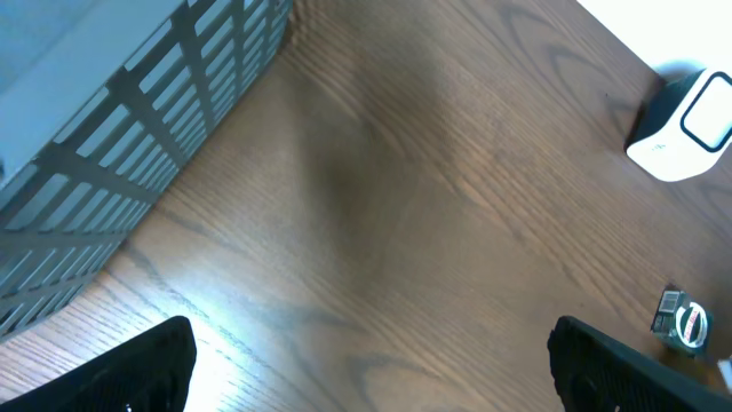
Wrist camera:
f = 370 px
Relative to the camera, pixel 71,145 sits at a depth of 15 cm.
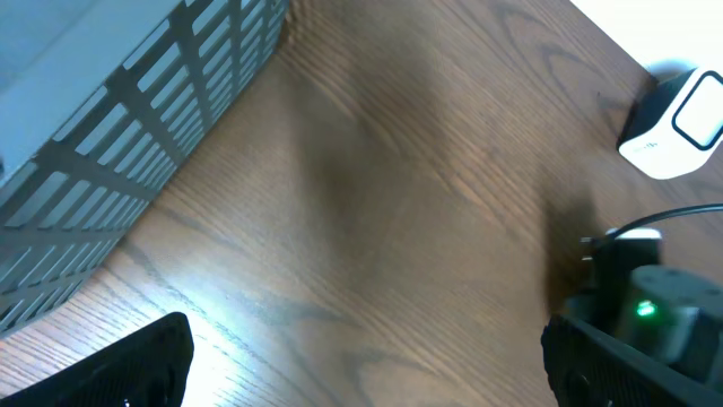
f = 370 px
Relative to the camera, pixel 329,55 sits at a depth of 41 cm.
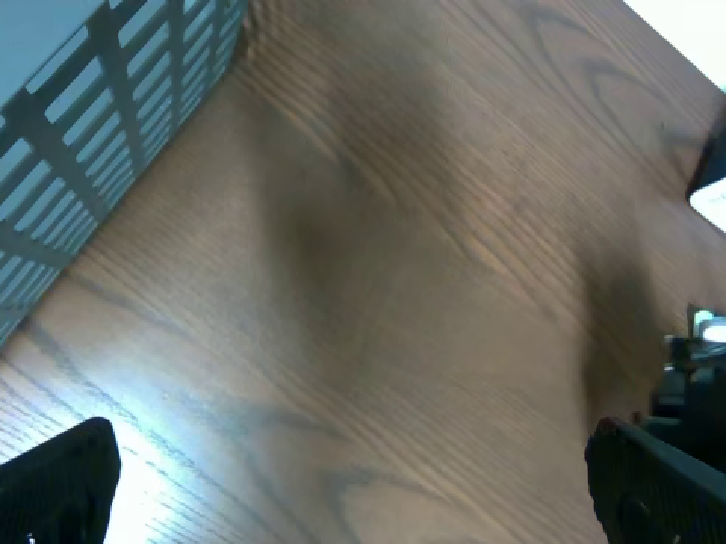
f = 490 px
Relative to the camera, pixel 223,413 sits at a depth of 36 cm.
